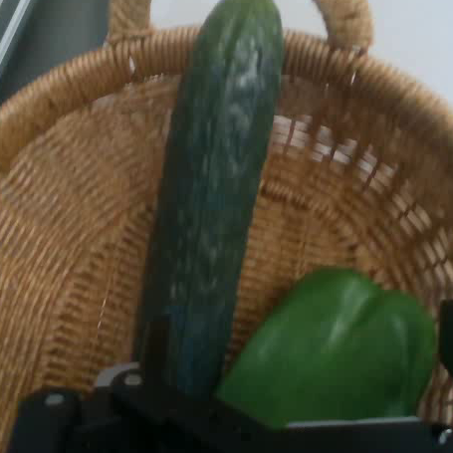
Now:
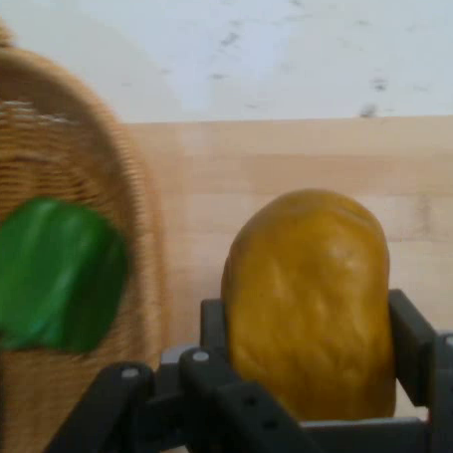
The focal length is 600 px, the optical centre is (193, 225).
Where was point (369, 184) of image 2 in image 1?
out of view
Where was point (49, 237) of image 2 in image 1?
[372, 343]
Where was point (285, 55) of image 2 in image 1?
out of view
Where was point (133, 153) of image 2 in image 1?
out of view
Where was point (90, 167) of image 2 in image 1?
[369, 231]
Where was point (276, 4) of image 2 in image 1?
out of view
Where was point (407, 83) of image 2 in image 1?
out of view
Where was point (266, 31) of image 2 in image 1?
out of view
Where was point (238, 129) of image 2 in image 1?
out of view
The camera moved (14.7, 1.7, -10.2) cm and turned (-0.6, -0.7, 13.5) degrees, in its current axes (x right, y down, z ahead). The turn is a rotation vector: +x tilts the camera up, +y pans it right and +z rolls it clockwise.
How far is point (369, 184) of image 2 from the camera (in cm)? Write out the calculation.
In image 1: out of view, so can't triangulate
Depth by eye ≈ 34.7 cm
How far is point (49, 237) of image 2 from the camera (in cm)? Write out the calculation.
In image 1: (372, 343)
Lens distortion: small
Corrected for the turn = (372, 343) rotated by (0.6, 0.7, -13.5) degrees = (402, 291)
Parallax in x = 402 - 49 = 353 px
Pixels from centre = 402 - 193 = 209 px
Depth = (focal length * move right - pixels from centre * move ahead) / parallax = (600 * 14.7 - 209 * (-10.2)) / 353 = (8820 - (-2131.8)) / 353 = 10951.8 / 353 = 31.0 cm
